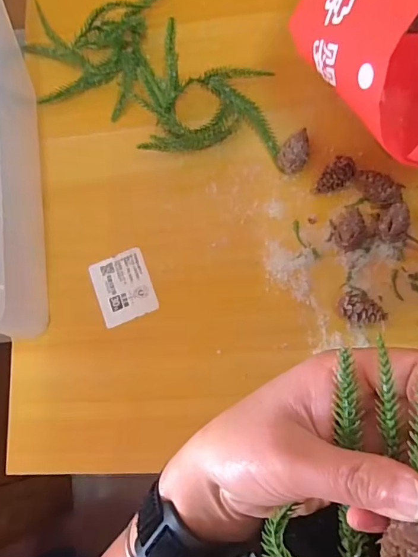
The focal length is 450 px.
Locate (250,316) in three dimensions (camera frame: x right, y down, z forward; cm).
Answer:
(3.4, 3.2, 36.2)

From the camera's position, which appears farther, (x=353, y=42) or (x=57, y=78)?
(x=57, y=78)

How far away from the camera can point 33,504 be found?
2.315 ft

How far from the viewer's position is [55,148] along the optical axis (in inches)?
17.32

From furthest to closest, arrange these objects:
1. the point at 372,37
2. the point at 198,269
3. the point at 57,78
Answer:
the point at 57,78
the point at 198,269
the point at 372,37

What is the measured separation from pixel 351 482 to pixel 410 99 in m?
0.234

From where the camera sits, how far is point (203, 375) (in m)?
0.356

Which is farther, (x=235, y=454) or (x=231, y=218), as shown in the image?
(x=231, y=218)

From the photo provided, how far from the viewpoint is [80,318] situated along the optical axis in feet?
1.282

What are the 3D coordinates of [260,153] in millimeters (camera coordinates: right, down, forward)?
(45, -104, 396)

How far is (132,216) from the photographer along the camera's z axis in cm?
41.1

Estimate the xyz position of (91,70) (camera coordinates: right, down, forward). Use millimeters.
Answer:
(-103, -183, 433)

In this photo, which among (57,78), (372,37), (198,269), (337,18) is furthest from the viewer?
(57,78)

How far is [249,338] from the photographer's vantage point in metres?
0.358

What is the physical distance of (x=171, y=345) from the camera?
0.369 m

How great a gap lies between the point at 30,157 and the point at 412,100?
32.4 cm

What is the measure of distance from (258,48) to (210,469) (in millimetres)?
366

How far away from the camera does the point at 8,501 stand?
65.1cm

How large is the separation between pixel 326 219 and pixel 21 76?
0.946ft

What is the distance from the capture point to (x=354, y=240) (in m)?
0.340

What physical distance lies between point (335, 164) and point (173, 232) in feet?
0.465

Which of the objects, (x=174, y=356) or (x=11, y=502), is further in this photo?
(x=11, y=502)

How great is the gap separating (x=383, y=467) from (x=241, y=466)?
0.057 metres
